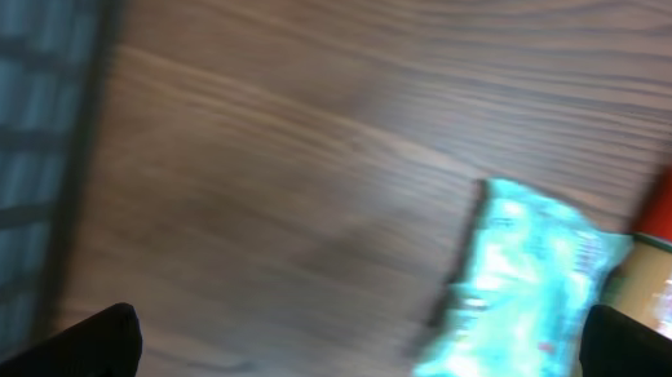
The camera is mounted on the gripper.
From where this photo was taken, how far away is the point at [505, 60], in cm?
25.3cm.
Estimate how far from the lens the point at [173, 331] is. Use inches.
10.7in.
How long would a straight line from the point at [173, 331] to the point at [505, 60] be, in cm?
27.0cm.
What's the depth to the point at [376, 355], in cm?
26.4cm.
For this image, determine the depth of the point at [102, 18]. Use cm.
23.8cm.
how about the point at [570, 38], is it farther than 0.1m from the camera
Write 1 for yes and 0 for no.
1
